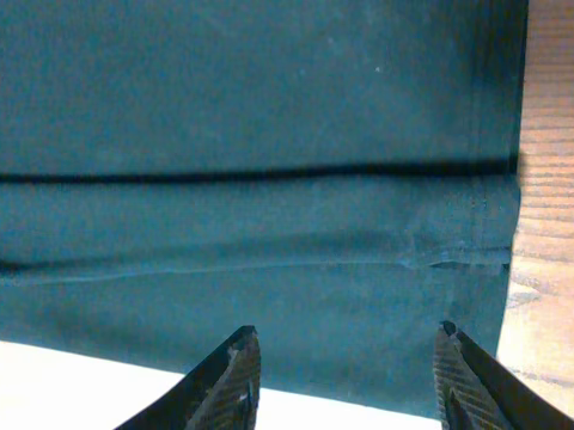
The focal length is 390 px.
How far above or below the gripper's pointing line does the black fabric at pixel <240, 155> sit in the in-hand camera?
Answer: 11 mm up
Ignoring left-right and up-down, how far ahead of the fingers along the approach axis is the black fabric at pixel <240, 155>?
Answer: about 135 mm
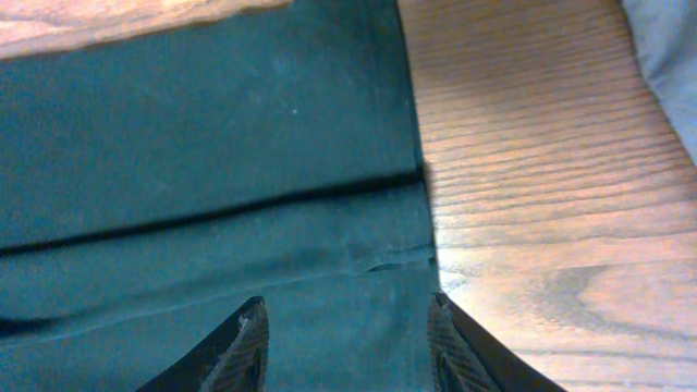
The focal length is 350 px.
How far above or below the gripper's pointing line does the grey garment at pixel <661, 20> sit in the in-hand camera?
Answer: 77 mm up
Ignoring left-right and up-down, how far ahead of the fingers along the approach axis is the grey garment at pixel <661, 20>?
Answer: about 116 mm
